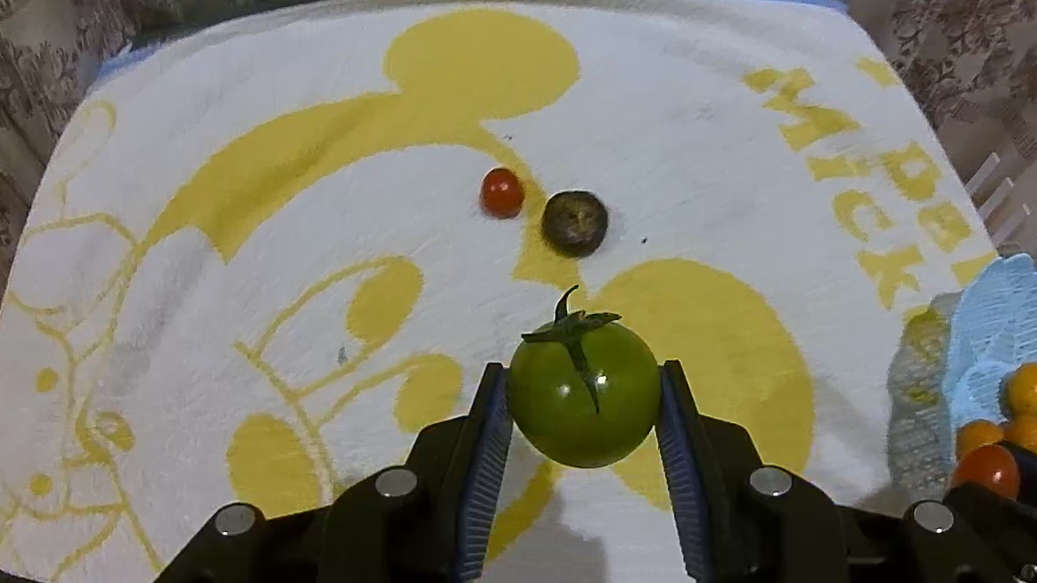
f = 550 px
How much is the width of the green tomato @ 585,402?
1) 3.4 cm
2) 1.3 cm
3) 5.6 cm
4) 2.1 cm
1

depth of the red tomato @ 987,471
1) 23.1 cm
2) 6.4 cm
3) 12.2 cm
3

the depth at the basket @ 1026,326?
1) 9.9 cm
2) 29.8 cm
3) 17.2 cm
2

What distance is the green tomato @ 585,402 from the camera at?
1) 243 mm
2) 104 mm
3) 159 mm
2

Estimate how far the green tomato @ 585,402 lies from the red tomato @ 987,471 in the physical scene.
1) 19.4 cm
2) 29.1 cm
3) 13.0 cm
3

